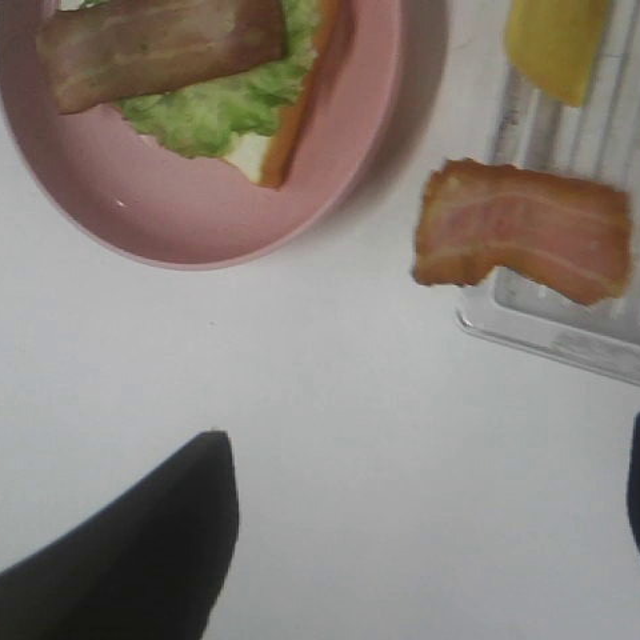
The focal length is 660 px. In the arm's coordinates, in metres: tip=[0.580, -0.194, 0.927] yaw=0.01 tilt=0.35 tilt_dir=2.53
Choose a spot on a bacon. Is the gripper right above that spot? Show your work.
Bacon: pixel (558, 230)
Where the gripper would land: (528, 303)
Gap right in the image ≈ 0.012 m
Gap up in the image ≈ 0.034 m
Image right, in the arm's axes = (cos(yaw), sin(yaw)) = (cos(0.01), sin(0.01)) = (1.000, 0.010)
Image up, in the arm's axes = (-sin(yaw), cos(yaw)) = (-0.010, 1.000)
Move = gap right × image right + gap up × image up = 0.012 × (1.000, 0.010) + 0.034 × (-0.010, 1.000) = (0.012, 0.034) m
New position = tip + move = (0.580, -0.194) + (0.012, 0.034) = (0.592, -0.160) m
Distance to move = √(0.012² + 0.034²) = 0.036 m
Lined up (within 0.02 m)? 0.036 ≥ 0.02, so no
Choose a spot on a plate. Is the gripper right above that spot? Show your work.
Plate: pixel (160, 207)
Where the gripper would land: (528, 303)
Gap right in the image ≈ -0.181 m
Gap up in the image ≈ 0.038 m
Image right, in the arm's axes = (cos(yaw), sin(yaw)) = (cos(0.01), sin(0.01)) = (1.000, 0.010)
Image up, in the arm's axes = (-sin(yaw), cos(yaw)) = (-0.010, 1.000)
Move = gap right × image right + gap up × image up = -0.181 × (1.000, 0.010) + 0.038 × (-0.010, 1.000) = (-0.181, 0.036) m
New position = tip + move = (0.580, -0.194) + (-0.181, 0.036) = (0.399, -0.158) m
Distance to move = √((-0.181)² + 0.036²) = 0.185 m
Lined up (within 0.02 m)? 0.185 ≥ 0.02, so no
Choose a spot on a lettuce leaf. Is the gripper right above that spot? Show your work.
Lettuce leaf: pixel (199, 119)
Where the gripper would land: (528, 303)
Gap right in the image ≈ -0.147 m
Gap up in the image ≈ 0.078 m
Image right, in the arm's axes = (cos(yaw), sin(yaw)) = (cos(0.01), sin(0.01)) = (1.000, 0.010)
Image up, in the arm's axes = (-sin(yaw), cos(yaw)) = (-0.010, 1.000)
Move = gap right × image right + gap up × image up = -0.147 × (1.000, 0.010) + 0.078 × (-0.010, 1.000) = (-0.148, 0.077) m
New position = tip + move = (0.580, -0.194) + (-0.148, 0.077) = (0.432, -0.117) m
Distance to move = √((-0.148)² + 0.077²) = 0.167 m
Lined up (within 0.02 m)? 0.167 ≥ 0.02, so no
